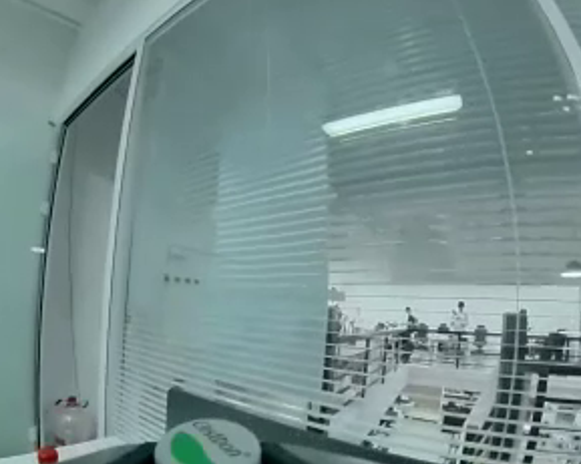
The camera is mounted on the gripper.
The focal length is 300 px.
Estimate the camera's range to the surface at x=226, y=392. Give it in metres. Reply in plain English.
The surface at x=226, y=392 sits 0.655 metres from the camera.
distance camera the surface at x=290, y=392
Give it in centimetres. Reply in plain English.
Seen from the camera, the surface at x=290, y=392 lies at a depth of 59.0 centimetres.
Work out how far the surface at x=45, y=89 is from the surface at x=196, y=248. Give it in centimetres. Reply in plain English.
distance from the surface at x=45, y=89 to the surface at x=196, y=248 is roughly 184.1 centimetres
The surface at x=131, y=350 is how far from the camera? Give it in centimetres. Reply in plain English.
The surface at x=131, y=350 sits 83.4 centimetres from the camera.
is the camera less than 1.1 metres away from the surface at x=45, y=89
no
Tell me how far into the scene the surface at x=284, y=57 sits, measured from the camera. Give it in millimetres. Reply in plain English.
The distance from the camera to the surface at x=284, y=57 is 776 millimetres.
